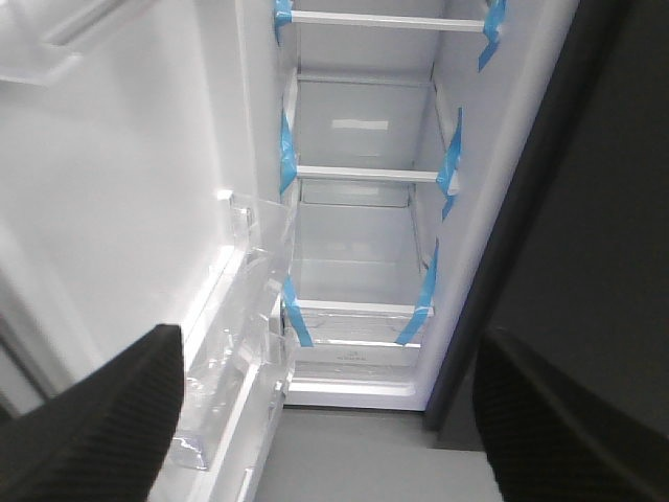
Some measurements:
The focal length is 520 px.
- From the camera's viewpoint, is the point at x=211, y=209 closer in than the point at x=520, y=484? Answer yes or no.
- no
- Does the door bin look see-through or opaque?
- See-through.
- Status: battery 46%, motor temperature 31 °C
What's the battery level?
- The battery is at 46%.
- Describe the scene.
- An open white fridge with a dark exterior stands on a grey floor. Its shelves are empty and held with strips of tape, and the open door on the left has clear plastic bins. Two dark, blurry gripper fingers show at the bottom corners.
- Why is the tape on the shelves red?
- It's blue, not red.
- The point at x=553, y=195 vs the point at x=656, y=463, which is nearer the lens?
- the point at x=656, y=463
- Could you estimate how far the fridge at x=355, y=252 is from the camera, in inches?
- 53.3 in
